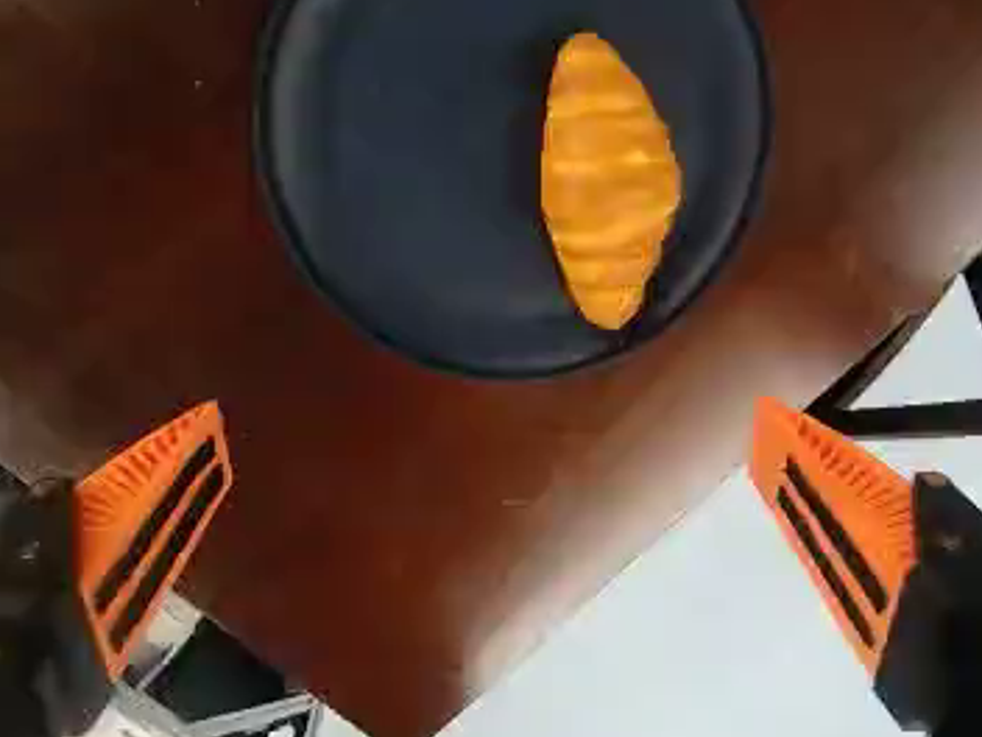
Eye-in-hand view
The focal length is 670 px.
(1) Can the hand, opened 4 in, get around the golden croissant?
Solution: yes
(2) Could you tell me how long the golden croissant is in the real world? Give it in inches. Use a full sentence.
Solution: The real-world length of the golden croissant comes to approximately 5.4 in.
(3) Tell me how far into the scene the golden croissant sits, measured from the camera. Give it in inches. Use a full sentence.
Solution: Relative to the camera, the golden croissant sits at a depth of 12.2 in.
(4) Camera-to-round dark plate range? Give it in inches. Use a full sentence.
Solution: The distance from the camera to the round dark plate is 13.7 in.
